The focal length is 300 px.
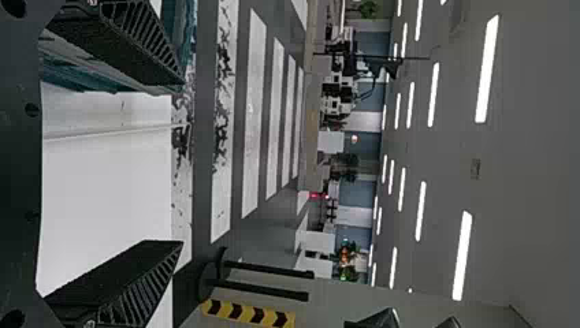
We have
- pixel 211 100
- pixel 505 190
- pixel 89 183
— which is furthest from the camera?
pixel 505 190

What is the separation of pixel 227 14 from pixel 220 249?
2.118 metres

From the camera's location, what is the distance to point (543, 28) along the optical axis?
2618 millimetres

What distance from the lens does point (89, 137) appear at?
0.432m

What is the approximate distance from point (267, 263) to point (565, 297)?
136.90 inches

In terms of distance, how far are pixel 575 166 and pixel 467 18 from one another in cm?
330.6

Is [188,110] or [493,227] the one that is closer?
[188,110]

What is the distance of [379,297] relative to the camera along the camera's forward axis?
9.104 feet

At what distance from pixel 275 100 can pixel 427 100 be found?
389.2 centimetres

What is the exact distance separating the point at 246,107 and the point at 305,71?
3562 mm

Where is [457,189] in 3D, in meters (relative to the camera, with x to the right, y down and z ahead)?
(2.444, 0.391, 4.309)

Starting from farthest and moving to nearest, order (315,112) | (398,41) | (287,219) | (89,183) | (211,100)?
1. (398,41)
2. (315,112)
3. (287,219)
4. (211,100)
5. (89,183)

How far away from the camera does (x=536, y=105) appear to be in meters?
2.607

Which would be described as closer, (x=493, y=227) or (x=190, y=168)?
(x=190, y=168)

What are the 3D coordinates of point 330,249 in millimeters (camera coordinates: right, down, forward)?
(1021, 2214, 7542)

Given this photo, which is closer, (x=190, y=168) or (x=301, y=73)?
(x=190, y=168)

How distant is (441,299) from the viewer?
2.777m

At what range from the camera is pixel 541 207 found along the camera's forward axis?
243.8 centimetres

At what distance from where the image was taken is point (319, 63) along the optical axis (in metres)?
6.500

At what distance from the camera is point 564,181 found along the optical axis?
2.212 m

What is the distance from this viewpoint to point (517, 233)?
2.732 m

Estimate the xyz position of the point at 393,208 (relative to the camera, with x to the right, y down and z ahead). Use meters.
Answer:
(3.287, 1.466, 9.449)

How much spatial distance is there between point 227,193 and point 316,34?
542.2cm
